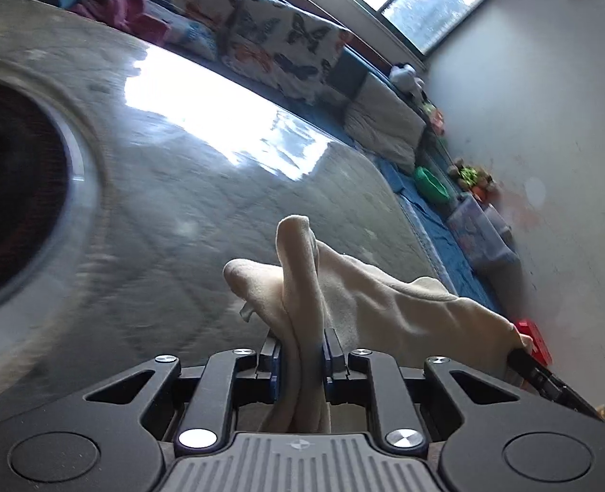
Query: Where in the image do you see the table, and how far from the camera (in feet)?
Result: column 204, row 163, 1.0 ft
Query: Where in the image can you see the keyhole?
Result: I can't tell, because I don't see any keyhole.
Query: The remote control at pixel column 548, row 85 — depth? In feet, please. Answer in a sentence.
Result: I can't find the remote control in this picture.
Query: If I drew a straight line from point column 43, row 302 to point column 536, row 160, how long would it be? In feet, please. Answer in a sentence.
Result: The distance from point column 43, row 302 to point column 536, row 160 is 7.9 ft.
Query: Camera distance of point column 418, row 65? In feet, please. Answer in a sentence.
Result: Point column 418, row 65 appears at a camera distance of 8.9 ft.
